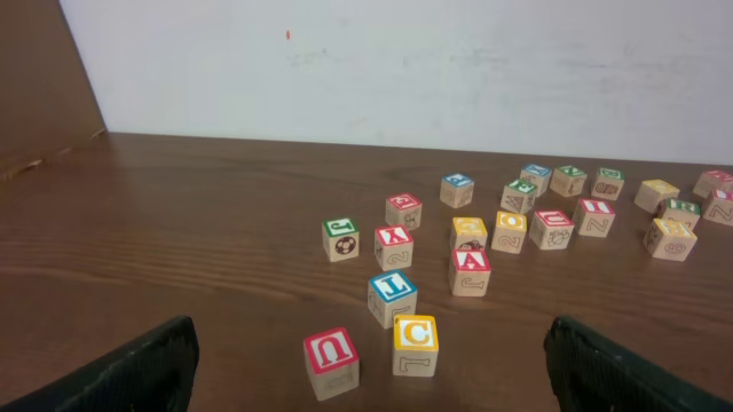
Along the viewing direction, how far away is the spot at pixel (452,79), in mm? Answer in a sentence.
Along the camera's viewing axis, the spot at pixel (452,79) is 558 mm out.
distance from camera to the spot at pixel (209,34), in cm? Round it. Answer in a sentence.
The spot at pixel (209,34) appears at a camera distance of 56 cm.
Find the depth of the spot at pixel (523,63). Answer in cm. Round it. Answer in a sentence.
The distance from the camera to the spot at pixel (523,63) is 54 cm.
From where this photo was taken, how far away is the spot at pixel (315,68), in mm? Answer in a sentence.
The spot at pixel (315,68) sits 571 mm from the camera.
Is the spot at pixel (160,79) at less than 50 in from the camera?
Yes.
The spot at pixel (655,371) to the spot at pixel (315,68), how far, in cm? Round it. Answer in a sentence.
The straight-line distance between the spot at pixel (655,371) and the spot at pixel (315,68) is 58 cm.
